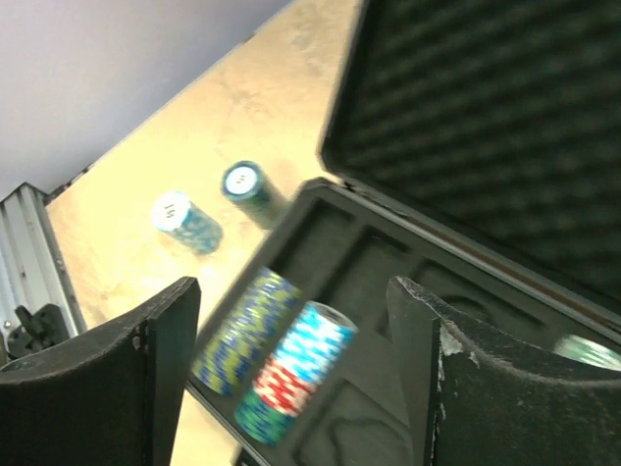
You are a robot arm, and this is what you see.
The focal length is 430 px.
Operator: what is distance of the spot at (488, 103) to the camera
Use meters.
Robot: From the lens, the spot at (488, 103) is about 0.298 meters away.
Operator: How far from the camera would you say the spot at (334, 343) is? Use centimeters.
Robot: The camera is separated from the spot at (334, 343) by 30.5 centimeters.
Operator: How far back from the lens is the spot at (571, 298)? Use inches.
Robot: Measured from the camera, the spot at (571, 298) is 10.9 inches away.
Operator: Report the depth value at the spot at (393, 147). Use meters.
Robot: Looking through the camera, the spot at (393, 147) is about 0.346 meters away.
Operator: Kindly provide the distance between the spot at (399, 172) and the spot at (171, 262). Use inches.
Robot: The segment joining the spot at (399, 172) and the spot at (171, 262) has a length of 10.2 inches.
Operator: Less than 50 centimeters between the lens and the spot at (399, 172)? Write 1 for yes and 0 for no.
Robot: 1
